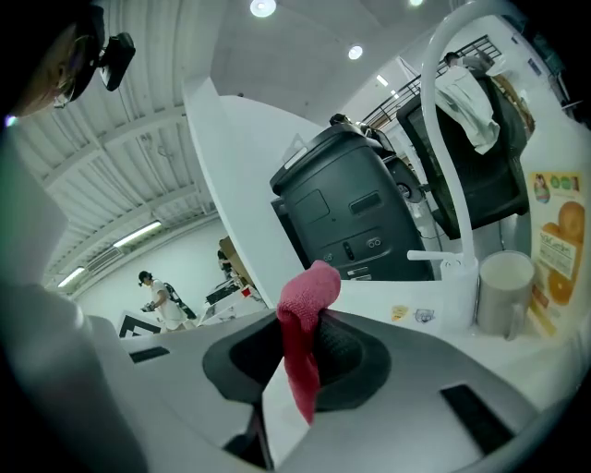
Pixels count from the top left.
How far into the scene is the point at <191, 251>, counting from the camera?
approximately 321.6 centimetres
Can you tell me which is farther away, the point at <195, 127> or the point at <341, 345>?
the point at <195, 127>
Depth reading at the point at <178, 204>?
approximately 262.0 centimetres
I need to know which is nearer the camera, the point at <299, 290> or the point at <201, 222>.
the point at <299, 290>
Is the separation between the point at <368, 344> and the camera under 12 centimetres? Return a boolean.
true
